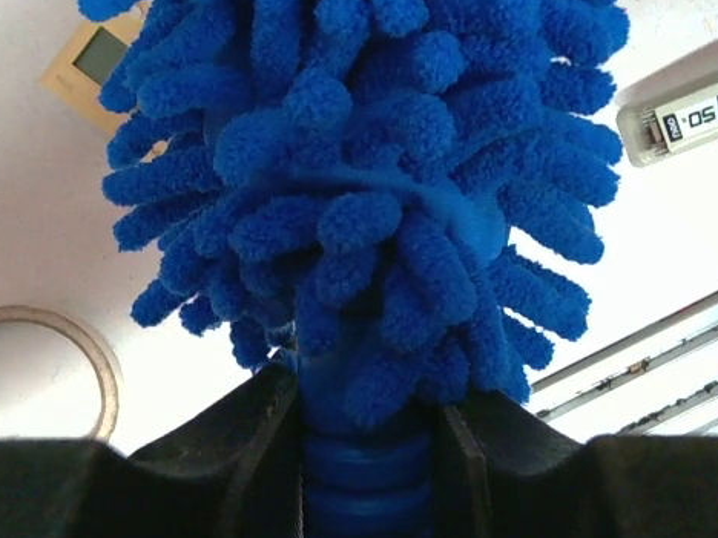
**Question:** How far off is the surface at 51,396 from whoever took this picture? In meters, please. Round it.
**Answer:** 0.31 m

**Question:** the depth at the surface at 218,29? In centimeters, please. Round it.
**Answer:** 10 cm

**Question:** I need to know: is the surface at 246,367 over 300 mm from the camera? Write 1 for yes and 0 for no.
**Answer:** 0

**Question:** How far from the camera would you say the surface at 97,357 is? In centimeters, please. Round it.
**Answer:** 30 cm

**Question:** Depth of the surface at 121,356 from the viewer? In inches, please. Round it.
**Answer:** 12 in

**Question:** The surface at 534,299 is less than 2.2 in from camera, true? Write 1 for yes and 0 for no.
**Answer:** 0

